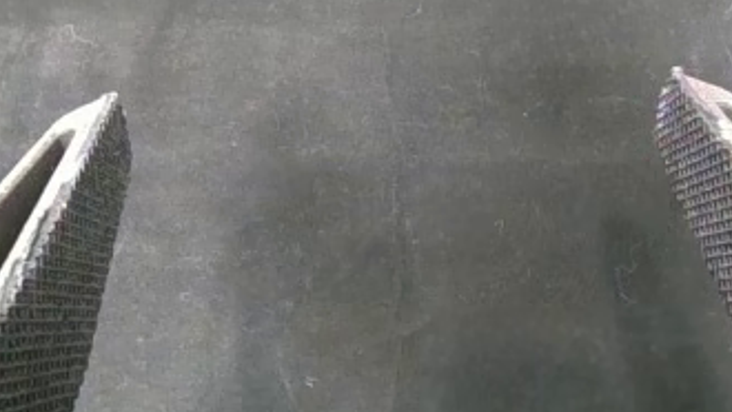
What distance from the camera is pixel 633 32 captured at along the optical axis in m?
0.217

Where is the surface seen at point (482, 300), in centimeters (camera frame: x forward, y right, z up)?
(19.5, 3.1, -2.5)

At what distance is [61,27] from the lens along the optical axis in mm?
210

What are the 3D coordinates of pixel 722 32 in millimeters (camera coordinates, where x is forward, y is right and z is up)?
(218, 108, 53)

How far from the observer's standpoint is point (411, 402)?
7.42 inches

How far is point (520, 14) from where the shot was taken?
0.217 m

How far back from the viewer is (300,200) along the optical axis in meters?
0.200

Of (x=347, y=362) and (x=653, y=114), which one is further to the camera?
(x=653, y=114)

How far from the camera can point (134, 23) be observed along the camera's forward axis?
211 millimetres

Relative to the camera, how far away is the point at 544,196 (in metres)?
0.203

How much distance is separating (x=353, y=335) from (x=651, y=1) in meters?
0.136

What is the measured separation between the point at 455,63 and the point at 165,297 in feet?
0.349

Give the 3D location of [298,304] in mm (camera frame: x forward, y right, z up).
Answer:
(193, -18, -26)

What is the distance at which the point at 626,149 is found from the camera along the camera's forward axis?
208 mm

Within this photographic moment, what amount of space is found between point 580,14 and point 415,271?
95 millimetres

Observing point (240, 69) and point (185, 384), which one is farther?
point (240, 69)

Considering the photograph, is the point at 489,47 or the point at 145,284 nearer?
the point at 145,284

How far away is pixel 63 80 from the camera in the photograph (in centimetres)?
20.5

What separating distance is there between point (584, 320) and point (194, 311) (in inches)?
4.05

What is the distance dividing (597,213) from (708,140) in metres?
0.094

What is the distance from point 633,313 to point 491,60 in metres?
0.081
